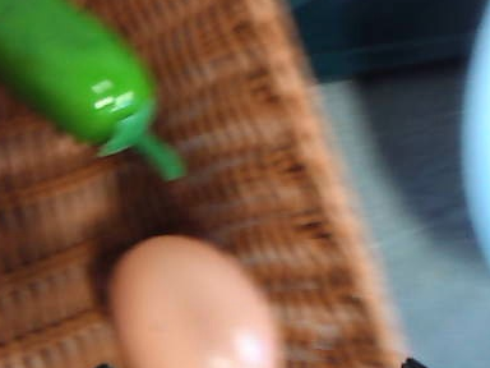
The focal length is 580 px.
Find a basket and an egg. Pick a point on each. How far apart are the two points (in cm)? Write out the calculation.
Basket: at (18, 219), depth ≈ 18.2 cm
Egg: at (194, 321), depth ≈ 17.2 cm
Offset in the image plane ≈ 6.4 cm
Depth offset = 18.2 - 17.2 = 1.0 cm
Distance = sqrt(offset in the image plane^2 + depth offset^2) = sqrt(6.4^2 + 1.0^2) = 6.5 cm
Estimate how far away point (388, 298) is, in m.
0.269
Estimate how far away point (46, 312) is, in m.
0.183
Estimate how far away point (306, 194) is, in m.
0.182
